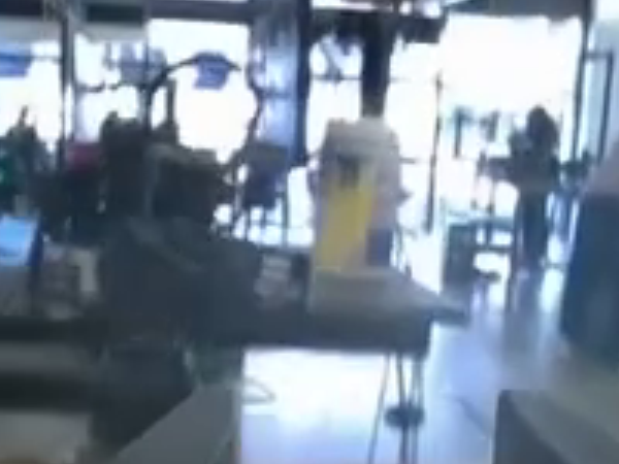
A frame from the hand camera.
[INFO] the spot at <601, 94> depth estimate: 5.13 m.
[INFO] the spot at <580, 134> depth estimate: 5.11 m.
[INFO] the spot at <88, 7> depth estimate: 5.03 m.
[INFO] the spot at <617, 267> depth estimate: 4.54 m.
